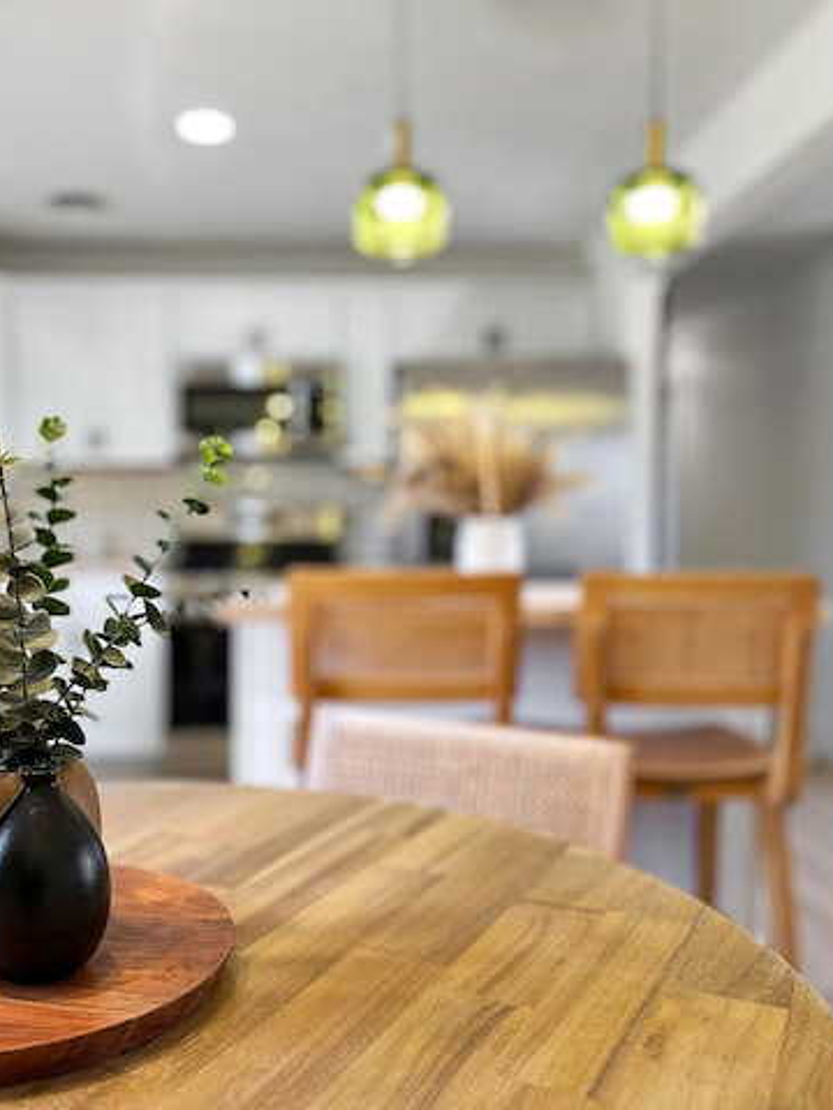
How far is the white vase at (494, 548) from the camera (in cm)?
251.4
